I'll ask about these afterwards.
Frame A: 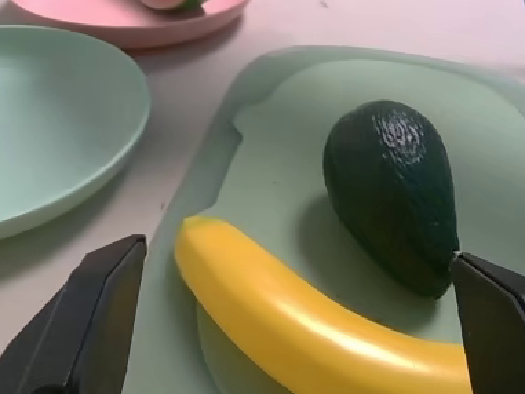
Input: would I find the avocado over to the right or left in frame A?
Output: Right.
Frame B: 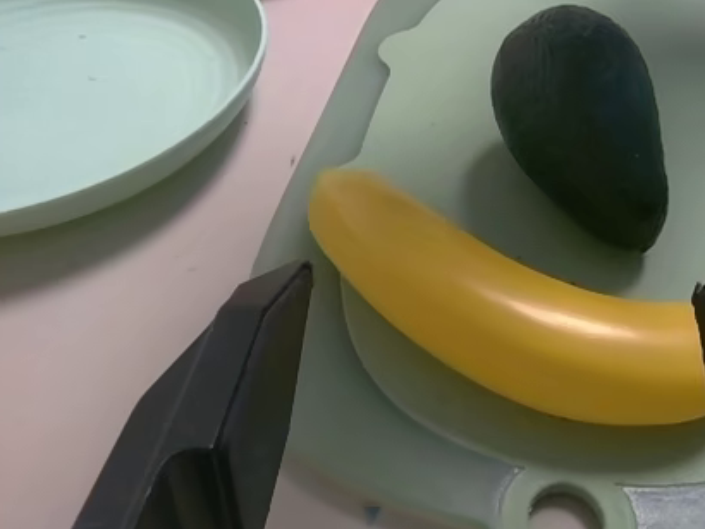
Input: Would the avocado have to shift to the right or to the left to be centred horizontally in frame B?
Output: Left.
